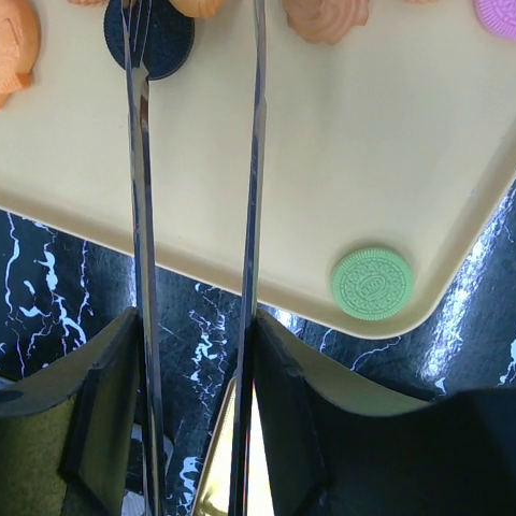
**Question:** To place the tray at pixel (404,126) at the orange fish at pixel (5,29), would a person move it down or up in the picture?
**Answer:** up

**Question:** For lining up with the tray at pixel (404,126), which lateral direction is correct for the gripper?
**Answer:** right

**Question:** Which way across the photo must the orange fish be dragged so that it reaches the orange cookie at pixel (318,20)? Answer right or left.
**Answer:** right

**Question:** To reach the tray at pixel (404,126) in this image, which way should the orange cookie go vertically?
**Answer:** down

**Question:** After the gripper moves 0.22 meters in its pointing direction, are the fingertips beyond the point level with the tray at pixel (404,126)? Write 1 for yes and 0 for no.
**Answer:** 1

